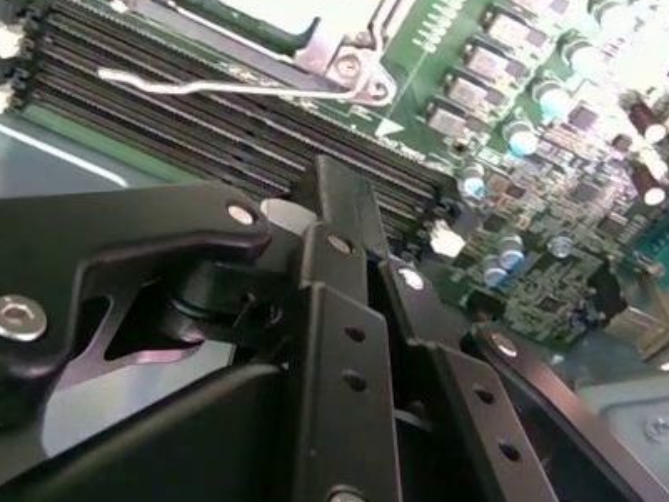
Point [122, 35] is at a depth of 0.195 m.
Weighing point [362, 185] against point [191, 447] for camera distance, the nearer is point [191, 447].
The distance separating point [598, 496] and point [499, 215] is roughly 0.136 m.
